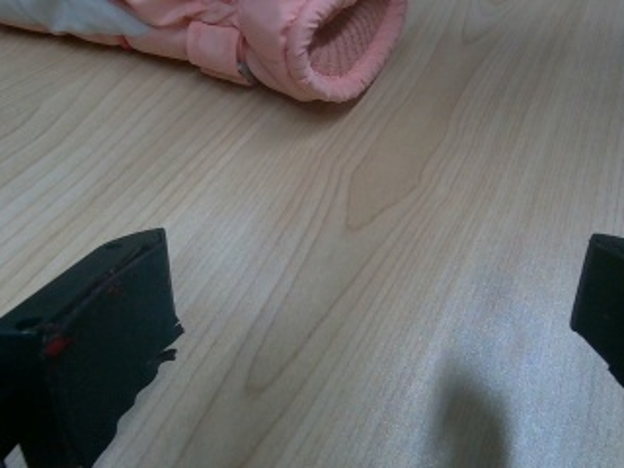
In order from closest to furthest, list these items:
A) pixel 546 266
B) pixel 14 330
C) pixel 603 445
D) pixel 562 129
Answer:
pixel 14 330, pixel 603 445, pixel 546 266, pixel 562 129

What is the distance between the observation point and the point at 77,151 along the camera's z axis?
0.510ft

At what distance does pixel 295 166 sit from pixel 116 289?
9.4 centimetres

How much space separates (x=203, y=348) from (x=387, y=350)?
0.050 meters

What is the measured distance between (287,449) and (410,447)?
30mm

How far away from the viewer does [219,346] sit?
0.379ft

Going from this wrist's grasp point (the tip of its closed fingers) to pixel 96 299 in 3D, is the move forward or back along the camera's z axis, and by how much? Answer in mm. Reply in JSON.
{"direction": "back", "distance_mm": 47}

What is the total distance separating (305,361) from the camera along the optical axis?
11.3 centimetres

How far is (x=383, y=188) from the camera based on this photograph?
0.489 ft

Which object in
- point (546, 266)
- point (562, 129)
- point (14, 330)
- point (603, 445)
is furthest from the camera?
point (562, 129)

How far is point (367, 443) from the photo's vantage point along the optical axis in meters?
0.102

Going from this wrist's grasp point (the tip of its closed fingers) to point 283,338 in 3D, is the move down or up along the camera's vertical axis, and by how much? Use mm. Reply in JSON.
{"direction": "down", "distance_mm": 21}

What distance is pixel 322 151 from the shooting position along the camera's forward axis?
0.159m

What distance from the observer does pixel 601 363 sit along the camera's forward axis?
0.114 meters

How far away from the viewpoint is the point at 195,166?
15.2cm

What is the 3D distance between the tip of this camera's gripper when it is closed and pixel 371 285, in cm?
1.6

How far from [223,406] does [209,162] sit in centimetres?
8.4

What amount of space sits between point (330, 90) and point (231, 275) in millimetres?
76

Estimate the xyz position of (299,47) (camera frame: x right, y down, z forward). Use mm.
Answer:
(-4, -59, 135)

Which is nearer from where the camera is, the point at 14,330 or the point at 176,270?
the point at 14,330

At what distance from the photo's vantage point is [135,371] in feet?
0.249

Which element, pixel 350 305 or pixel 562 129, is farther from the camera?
pixel 562 129

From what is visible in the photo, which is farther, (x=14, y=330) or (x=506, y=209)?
(x=506, y=209)

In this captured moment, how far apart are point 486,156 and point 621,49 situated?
119 mm

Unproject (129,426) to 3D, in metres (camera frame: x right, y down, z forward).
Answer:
(-0.044, 0.046, 0.104)

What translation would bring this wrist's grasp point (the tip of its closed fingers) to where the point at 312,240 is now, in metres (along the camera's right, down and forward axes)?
(-0.015, -0.005, 0.023)

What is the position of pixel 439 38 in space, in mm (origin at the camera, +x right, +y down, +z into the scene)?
(63, -97, 205)
